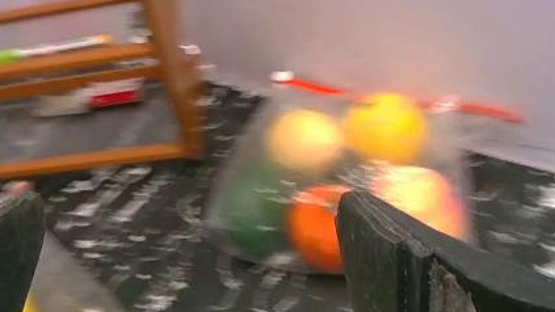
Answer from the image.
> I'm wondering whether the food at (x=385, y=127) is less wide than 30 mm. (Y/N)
N.
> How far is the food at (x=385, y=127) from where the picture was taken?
About 48.6 cm.
